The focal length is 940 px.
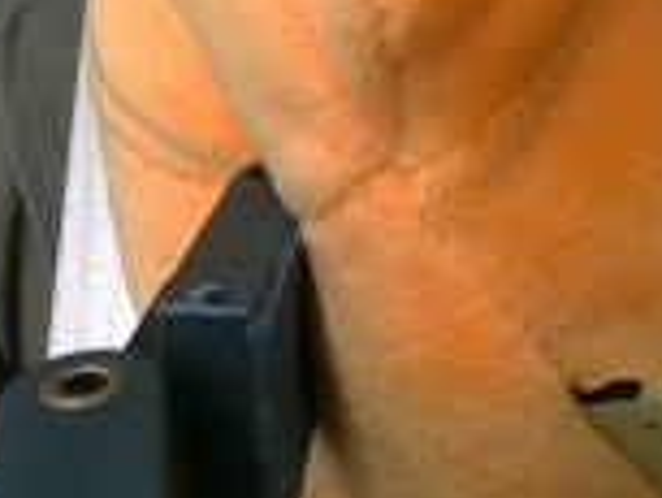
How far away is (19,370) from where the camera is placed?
1.117ft

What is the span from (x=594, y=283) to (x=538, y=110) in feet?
0.049

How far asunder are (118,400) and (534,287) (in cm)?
3.3

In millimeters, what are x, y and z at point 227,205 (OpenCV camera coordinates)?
(-9, -4, 88)

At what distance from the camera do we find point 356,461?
0.088 m

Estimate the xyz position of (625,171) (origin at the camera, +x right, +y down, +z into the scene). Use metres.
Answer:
(0.024, -0.006, 0.075)

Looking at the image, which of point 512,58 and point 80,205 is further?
point 80,205

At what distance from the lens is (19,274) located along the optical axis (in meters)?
0.337

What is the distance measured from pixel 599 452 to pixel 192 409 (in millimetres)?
33

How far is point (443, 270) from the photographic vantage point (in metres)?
0.077

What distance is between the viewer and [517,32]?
7.1 centimetres

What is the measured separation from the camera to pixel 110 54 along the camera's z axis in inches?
3.96

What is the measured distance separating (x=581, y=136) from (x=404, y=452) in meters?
0.031

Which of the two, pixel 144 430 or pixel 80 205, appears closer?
pixel 144 430

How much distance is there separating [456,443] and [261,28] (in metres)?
0.038

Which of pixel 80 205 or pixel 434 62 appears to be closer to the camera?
pixel 434 62

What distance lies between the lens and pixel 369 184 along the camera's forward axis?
7.8cm

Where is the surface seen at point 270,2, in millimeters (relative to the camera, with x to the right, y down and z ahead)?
(-5, -20, 75)

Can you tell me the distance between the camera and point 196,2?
0.274 feet

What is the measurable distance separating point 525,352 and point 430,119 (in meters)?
0.021

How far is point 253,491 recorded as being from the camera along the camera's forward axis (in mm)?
77
